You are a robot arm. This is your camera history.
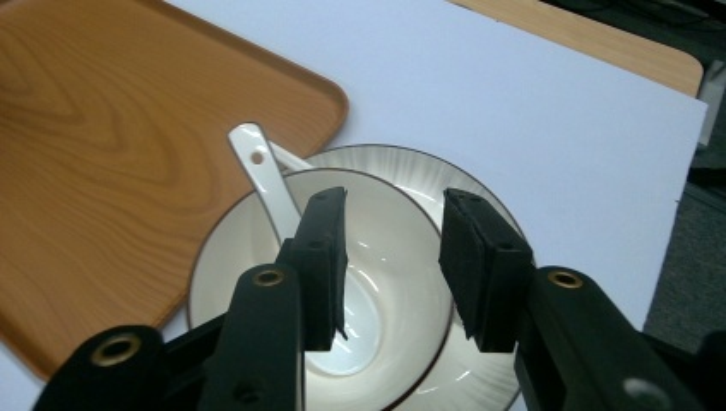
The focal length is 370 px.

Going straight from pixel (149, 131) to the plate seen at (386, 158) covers 0.19 meters.
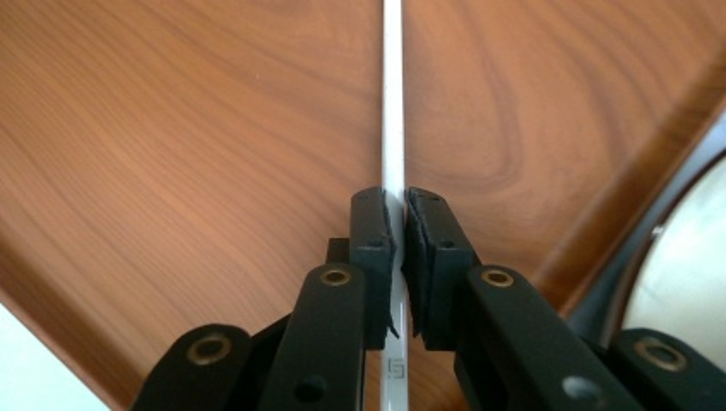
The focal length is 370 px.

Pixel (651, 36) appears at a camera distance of 0.13 meters.
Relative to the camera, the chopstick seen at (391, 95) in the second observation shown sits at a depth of 0.11 meters.
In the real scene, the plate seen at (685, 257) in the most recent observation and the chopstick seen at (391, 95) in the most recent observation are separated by 0.10 meters, point to point.
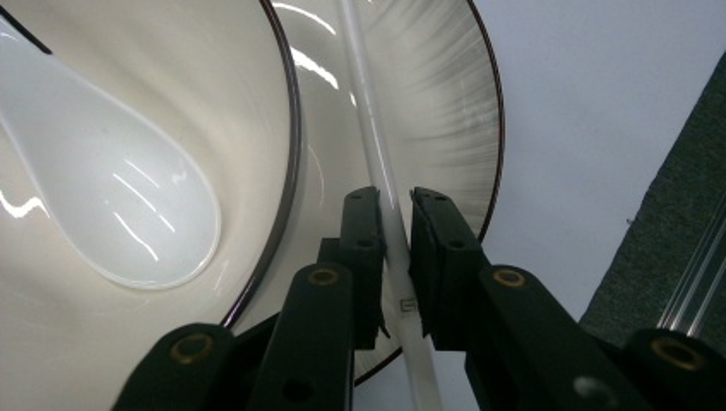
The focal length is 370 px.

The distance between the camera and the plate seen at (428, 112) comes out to 0.13 meters.
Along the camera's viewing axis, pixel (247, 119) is 0.12 meters out.
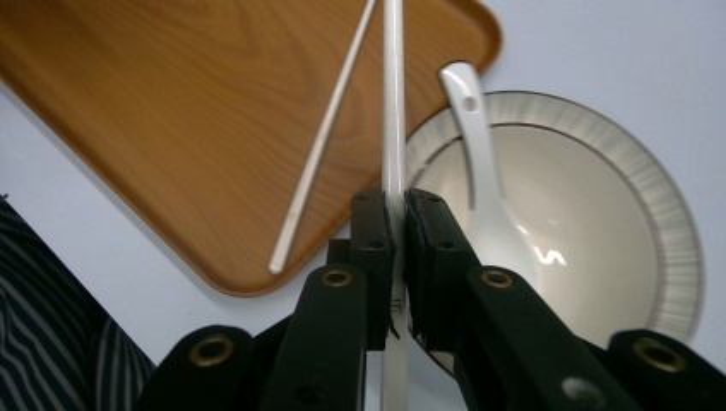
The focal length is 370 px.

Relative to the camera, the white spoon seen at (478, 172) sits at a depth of 0.17 meters.
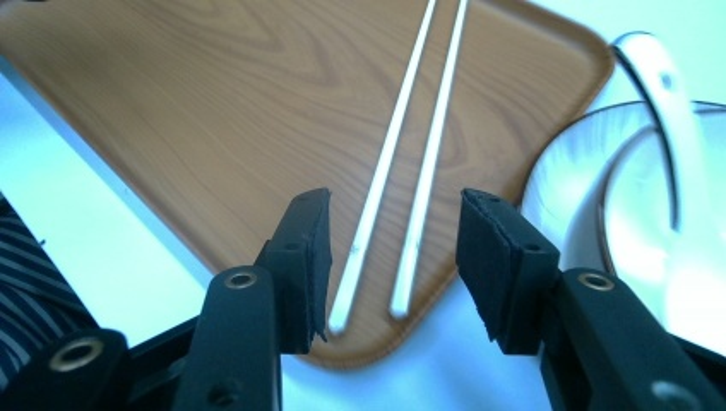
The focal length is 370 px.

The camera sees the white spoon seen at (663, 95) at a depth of 0.12 meters.
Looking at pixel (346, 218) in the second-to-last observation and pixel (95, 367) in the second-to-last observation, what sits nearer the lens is pixel (346, 218) in the second-to-last observation.
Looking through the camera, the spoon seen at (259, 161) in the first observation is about 0.18 meters away.
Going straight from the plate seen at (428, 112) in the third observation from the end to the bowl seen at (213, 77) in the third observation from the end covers 0.07 meters.
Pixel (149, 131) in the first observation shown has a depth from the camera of 0.29 meters.
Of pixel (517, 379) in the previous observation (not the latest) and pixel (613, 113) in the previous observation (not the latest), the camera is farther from pixel (613, 113) in the previous observation (not the latest).
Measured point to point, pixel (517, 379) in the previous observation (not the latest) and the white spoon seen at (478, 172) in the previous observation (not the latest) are 0.13 meters apart.
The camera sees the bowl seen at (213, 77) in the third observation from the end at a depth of 0.12 meters.
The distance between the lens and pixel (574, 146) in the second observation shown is 0.12 meters.
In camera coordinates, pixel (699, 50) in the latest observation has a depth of 0.25 meters.
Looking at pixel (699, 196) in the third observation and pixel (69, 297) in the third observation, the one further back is pixel (699, 196) in the third observation.
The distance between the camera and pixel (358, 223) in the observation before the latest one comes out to 0.09 meters.
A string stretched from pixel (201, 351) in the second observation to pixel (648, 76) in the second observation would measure 0.16 meters.
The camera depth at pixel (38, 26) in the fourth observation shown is 0.26 meters.
